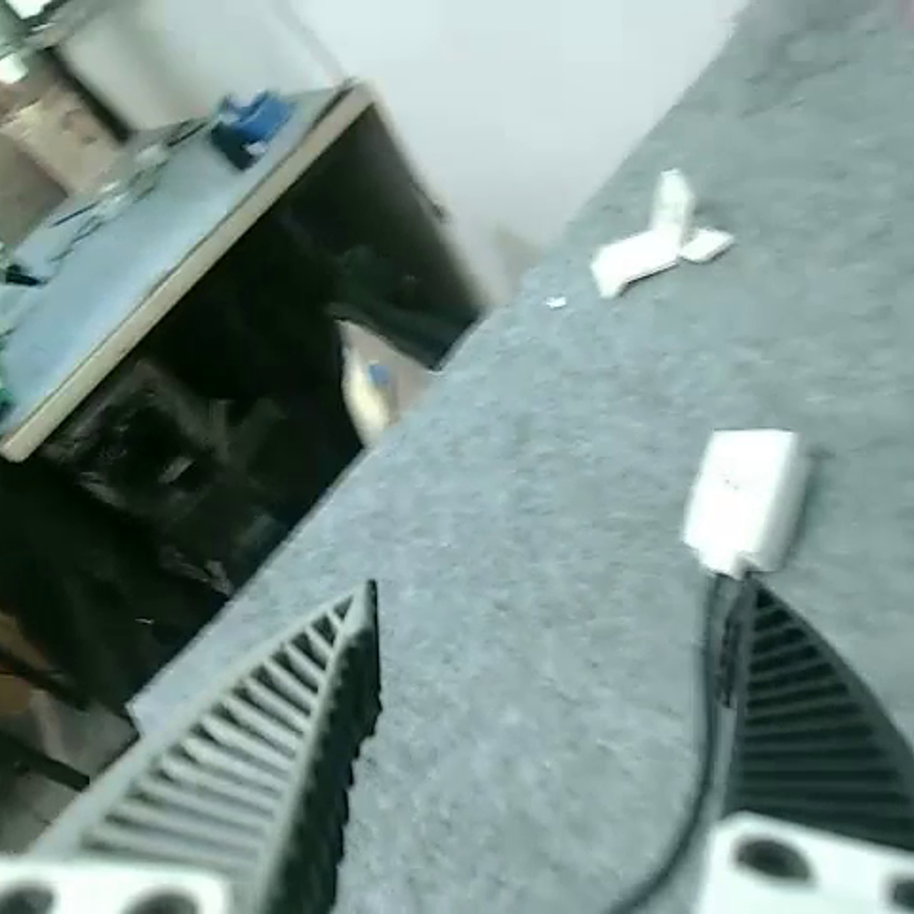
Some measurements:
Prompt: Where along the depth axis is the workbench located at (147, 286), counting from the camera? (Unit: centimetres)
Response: That's 115.4 centimetres.

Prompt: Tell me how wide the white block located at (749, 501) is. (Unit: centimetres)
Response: 3.8 centimetres or so.

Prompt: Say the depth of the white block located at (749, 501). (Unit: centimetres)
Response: Approximately 28.7 centimetres.

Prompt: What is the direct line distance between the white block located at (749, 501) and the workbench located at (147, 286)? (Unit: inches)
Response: About 41.0 inches.

